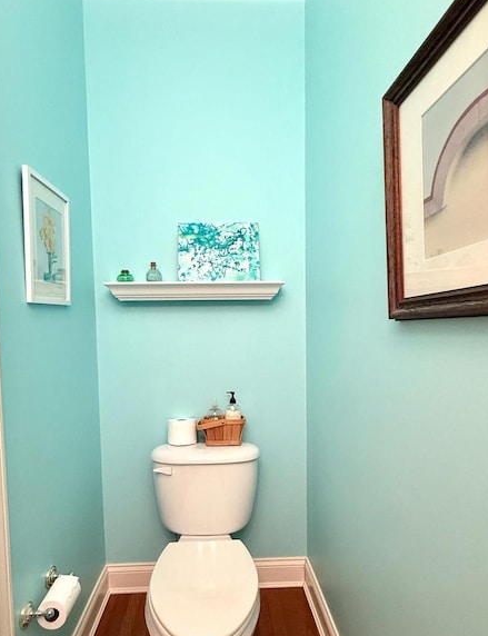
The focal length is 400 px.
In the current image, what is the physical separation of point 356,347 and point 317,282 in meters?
0.47

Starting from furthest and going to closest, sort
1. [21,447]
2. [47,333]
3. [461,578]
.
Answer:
[47,333] → [21,447] → [461,578]

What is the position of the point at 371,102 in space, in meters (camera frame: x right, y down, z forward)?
(0.33, -0.56, 1.12)

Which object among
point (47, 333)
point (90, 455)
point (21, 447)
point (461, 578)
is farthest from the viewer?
point (90, 455)

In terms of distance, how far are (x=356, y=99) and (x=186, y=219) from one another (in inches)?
31.3

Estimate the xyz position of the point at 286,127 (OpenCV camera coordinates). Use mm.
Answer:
(174, -801, 1781)

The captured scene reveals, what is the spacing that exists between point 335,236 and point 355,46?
538 mm

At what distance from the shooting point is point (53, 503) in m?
1.20

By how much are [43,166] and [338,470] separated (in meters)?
1.38

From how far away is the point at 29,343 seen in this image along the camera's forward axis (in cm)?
110

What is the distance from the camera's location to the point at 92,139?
170 cm

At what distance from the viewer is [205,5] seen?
1732 millimetres

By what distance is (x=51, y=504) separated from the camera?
3.87ft

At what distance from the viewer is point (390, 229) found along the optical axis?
94cm

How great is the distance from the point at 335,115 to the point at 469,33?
30.6 inches

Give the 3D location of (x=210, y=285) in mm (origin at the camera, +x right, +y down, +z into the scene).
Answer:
(-136, -125, 1605)

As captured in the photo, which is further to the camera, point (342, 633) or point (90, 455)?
point (90, 455)

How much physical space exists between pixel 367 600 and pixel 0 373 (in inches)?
45.4

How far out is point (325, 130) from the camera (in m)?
1.53

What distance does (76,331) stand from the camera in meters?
1.48

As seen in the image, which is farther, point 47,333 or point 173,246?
point 173,246

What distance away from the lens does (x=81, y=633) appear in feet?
4.53
